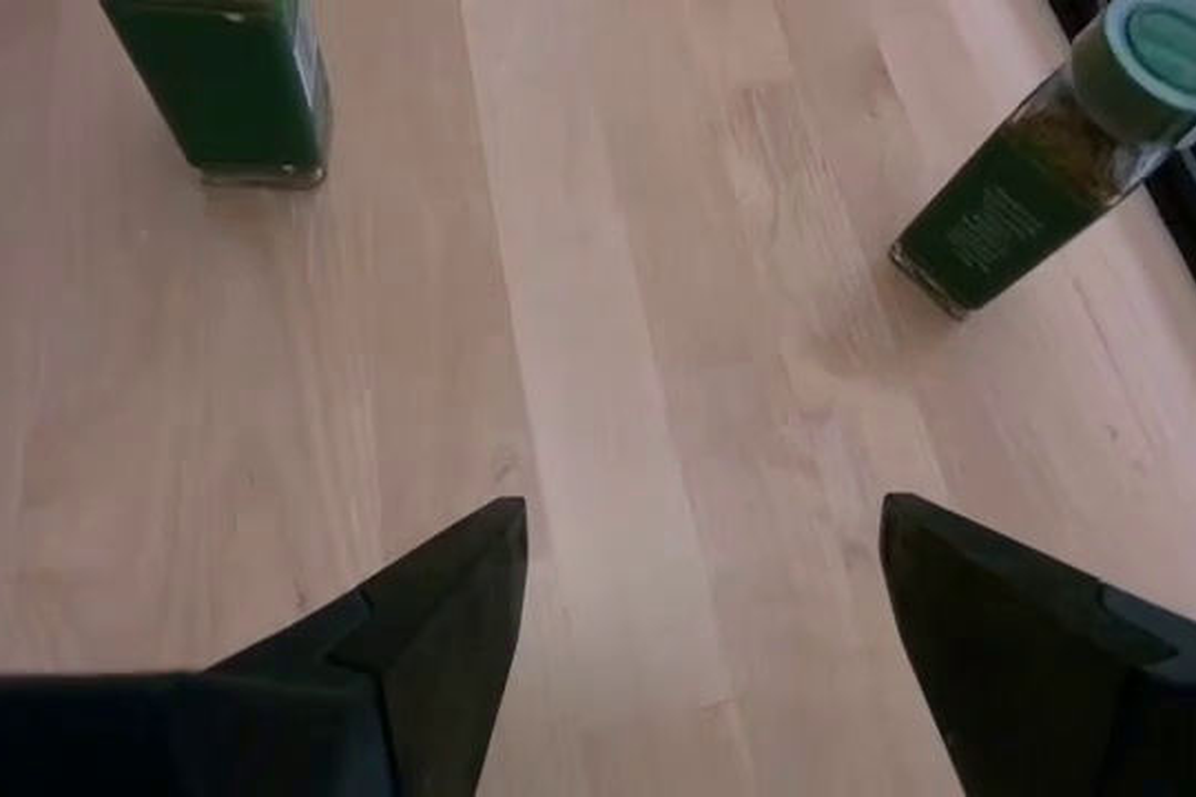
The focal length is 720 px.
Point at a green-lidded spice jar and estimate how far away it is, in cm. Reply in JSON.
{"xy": [1143, 89], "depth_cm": 18.5}
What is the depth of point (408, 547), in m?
0.210
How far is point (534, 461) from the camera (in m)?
0.226
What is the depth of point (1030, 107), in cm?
21.5
